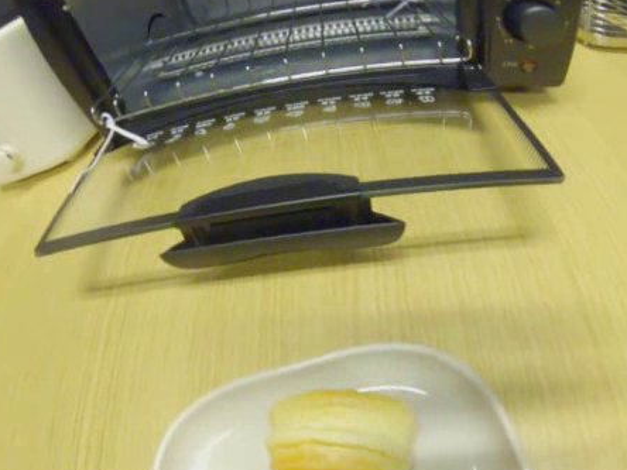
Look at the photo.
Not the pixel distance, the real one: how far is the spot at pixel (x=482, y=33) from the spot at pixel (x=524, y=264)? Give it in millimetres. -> Approximately 177 mm.
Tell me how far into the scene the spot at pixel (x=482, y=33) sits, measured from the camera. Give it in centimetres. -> Approximately 25.1 cm.
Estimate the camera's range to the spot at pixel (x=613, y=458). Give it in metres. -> Approximately 0.125 m.
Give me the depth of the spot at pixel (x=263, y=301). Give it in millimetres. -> Approximately 211 mm.
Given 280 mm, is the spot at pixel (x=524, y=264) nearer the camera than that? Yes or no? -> Yes.
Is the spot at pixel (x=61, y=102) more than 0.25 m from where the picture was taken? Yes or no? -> Yes.
